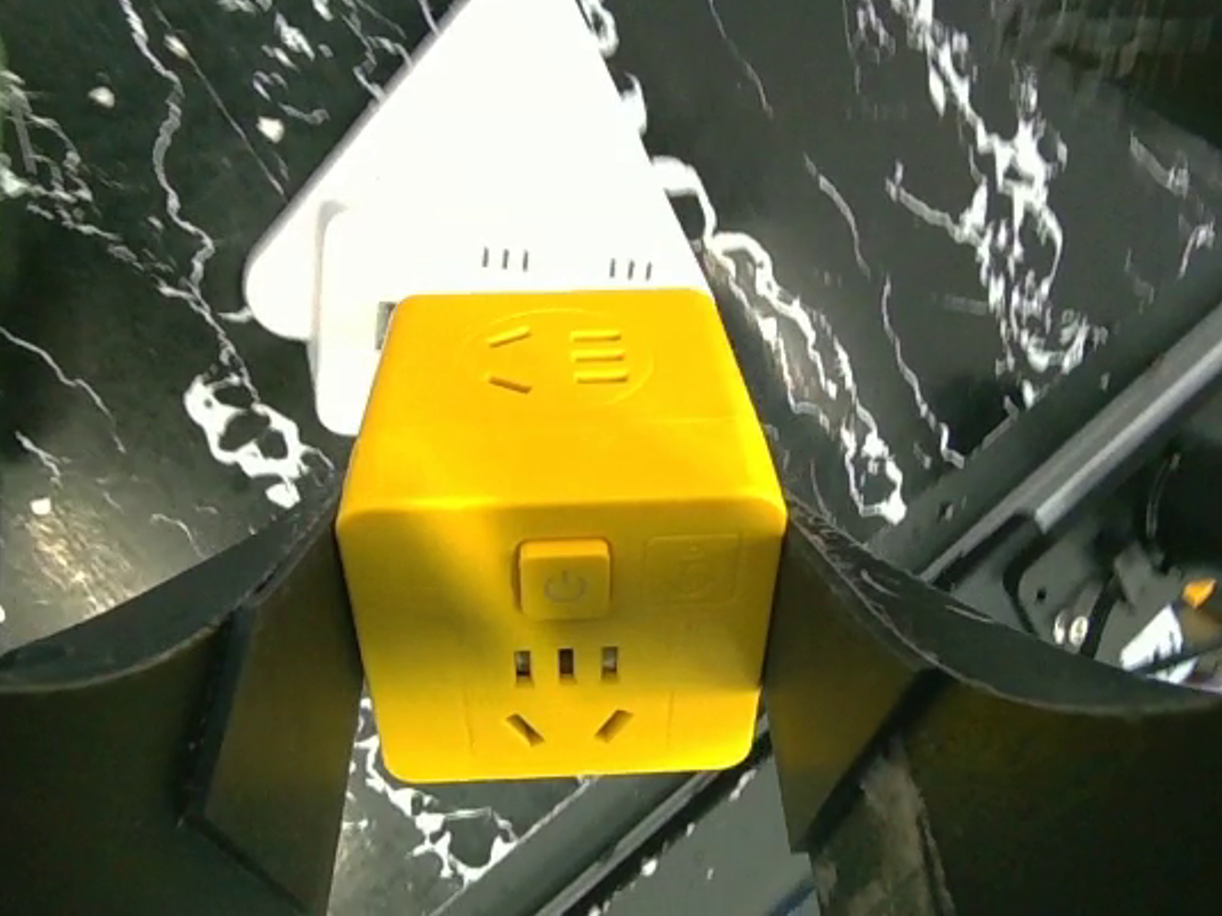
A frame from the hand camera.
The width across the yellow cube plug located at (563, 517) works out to 2.2in.
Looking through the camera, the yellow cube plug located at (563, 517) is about 4.4in away.
